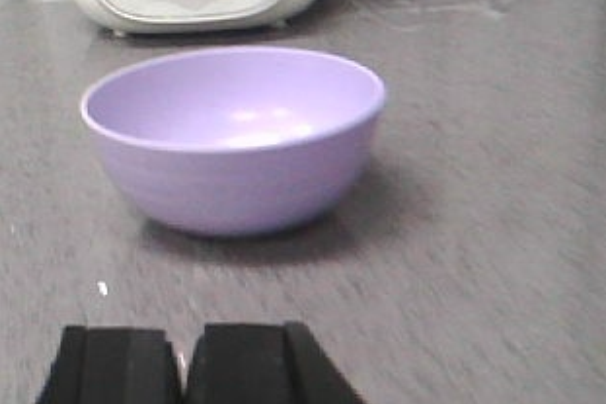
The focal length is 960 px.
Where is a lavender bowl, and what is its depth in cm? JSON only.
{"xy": [303, 106], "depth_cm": 46.4}
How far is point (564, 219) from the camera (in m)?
0.41
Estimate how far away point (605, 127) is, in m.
0.49
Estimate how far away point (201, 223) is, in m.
0.39
